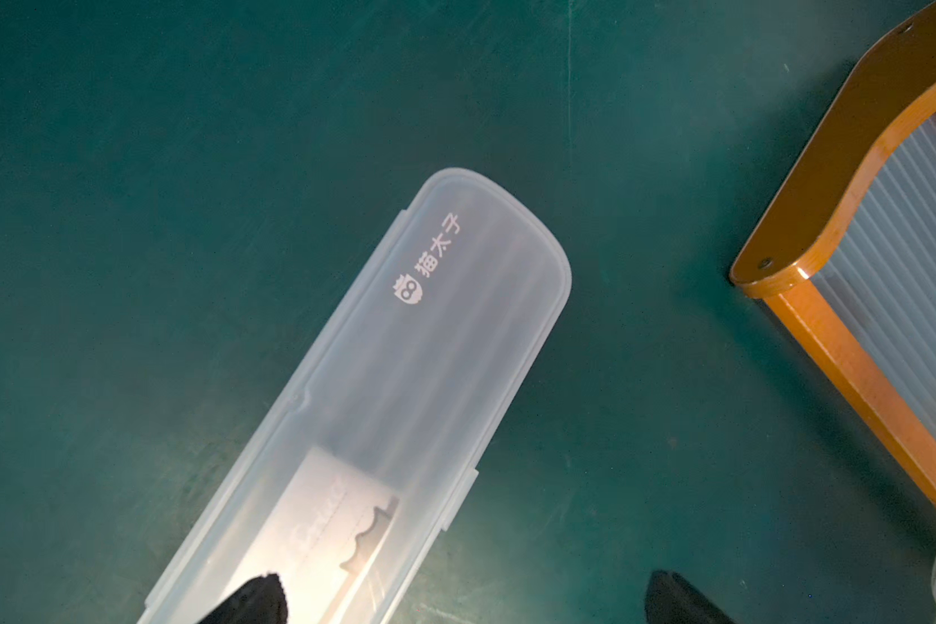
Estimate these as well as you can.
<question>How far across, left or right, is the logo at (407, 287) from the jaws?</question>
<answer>Left: 2.3 cm</answer>
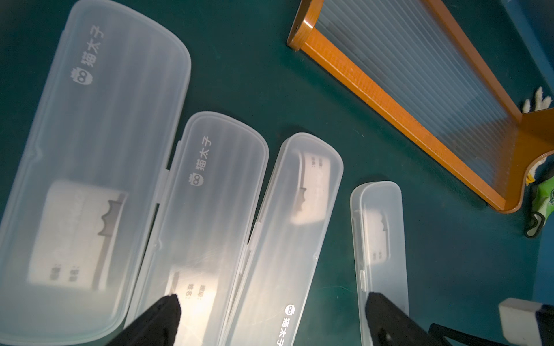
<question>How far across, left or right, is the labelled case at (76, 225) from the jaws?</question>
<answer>Left: 13.1 cm</answer>
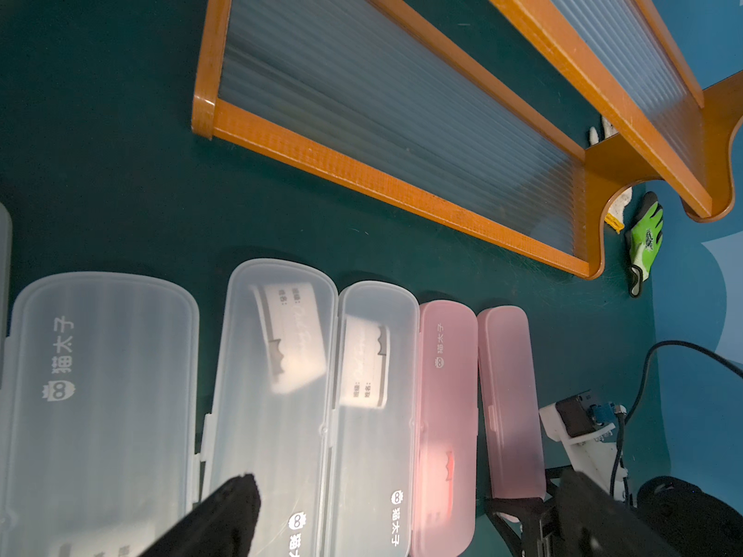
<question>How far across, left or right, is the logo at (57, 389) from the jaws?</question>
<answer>Left: 17.2 cm</answer>
